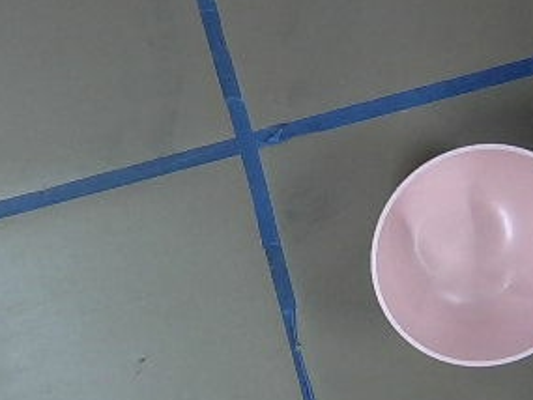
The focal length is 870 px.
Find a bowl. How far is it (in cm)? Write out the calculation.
Location: (483, 253)
Edges: (484, 144), (484, 365)
Apparent size = 365 - 144 = 221 px
Physical size ≈ 12.1 cm
Distance from the camera = focal length * physical size / apparent size = 870 * 12.1 / 221 = 47.6 cm
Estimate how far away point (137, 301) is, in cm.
51.4
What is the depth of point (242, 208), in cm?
50.5
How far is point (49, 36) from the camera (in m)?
0.482
